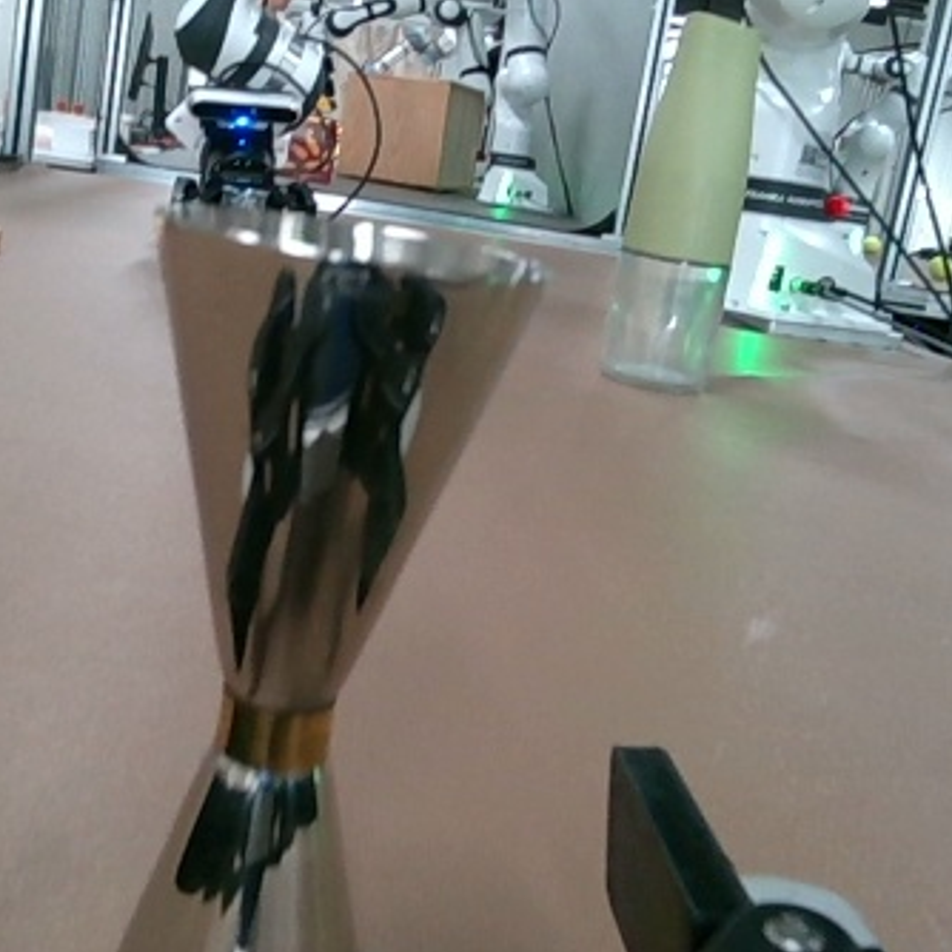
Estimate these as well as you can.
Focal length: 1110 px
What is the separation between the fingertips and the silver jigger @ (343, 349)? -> 83 mm
